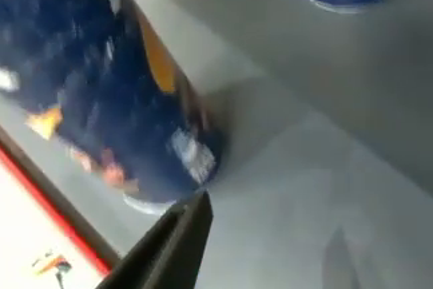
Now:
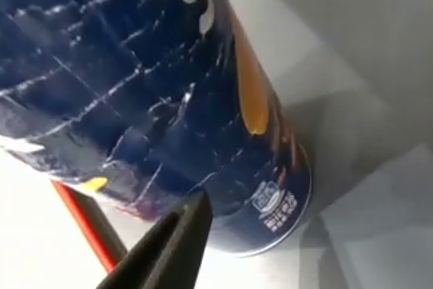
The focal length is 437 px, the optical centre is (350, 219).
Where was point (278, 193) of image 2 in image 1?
[195, 144]
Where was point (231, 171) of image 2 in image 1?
[152, 116]
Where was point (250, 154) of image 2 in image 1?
[164, 106]
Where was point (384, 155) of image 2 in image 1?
[282, 121]
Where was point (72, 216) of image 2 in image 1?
[35, 199]
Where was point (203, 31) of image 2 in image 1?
[114, 11]
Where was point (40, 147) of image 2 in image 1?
[19, 84]
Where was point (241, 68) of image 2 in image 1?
[146, 41]
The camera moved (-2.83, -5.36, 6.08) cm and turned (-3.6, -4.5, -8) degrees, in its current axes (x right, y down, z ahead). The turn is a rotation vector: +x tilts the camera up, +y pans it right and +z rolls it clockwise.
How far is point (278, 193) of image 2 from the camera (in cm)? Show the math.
Same point in image 1: (195, 144)
Lens distortion: small
Without the rotation = (195, 144) rotated by (3.6, 4.5, 8) degrees = (244, 99)
Shift in y = 99 - 193 = -94 px
Pixels from centre = 99 - 219 = -120 px
Depth = (focal length * move down - pixels from centre * move ahead) / shift = (437 * (-5.36) - (-120) * 6.08) / (-94) = (-2342.32 - (-729.6)) / (-94) = -1612.72 / (-94) = 17.2 cm
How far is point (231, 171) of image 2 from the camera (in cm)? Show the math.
Same point in image 1: (152, 116)
Lens distortion: small
Without the rotation = (152, 116) rotated by (3.6, 4.5, 8) degrees = (206, 66)
Shift in y = 66 - 171 = -105 px
Pixels from centre = 66 - 219 = -153 px
Depth = (focal length * move down - pixels from centre * move ahead) / shift = (437 * (-5.36) - (-153) * 6.08) / (-105) = (-2342.32 - (-930.24)) / (-105) = -1412.08 / (-105) = 13.4 cm
